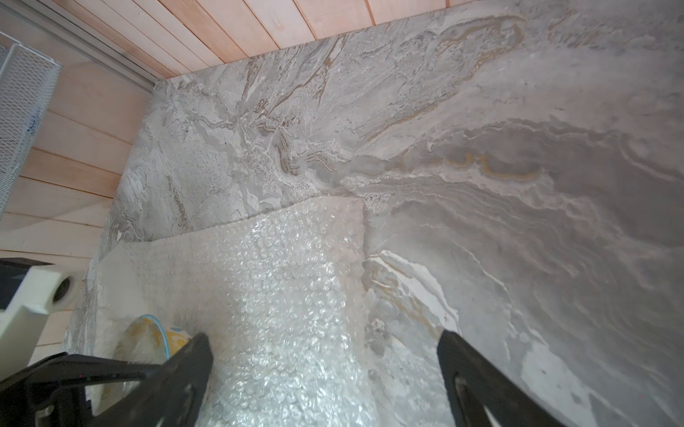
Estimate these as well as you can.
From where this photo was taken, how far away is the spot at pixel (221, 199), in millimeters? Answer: About 295 mm from the camera.
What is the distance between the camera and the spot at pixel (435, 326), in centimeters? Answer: I'd say 14.4 cm.
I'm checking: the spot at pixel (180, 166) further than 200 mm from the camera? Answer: Yes
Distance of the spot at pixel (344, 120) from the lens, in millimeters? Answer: The camera is 218 mm from the spot at pixel (344, 120).
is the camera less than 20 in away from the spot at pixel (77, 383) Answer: Yes
